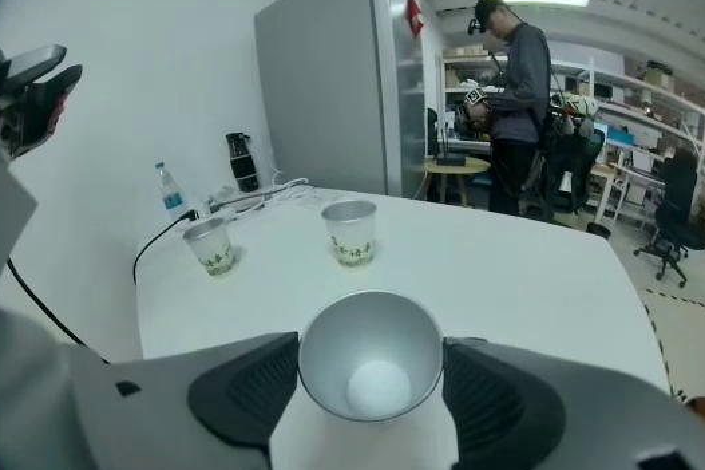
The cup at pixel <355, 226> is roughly 0.058 m across.
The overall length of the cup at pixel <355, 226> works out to 0.099 m.
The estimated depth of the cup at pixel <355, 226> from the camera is 0.251 m.
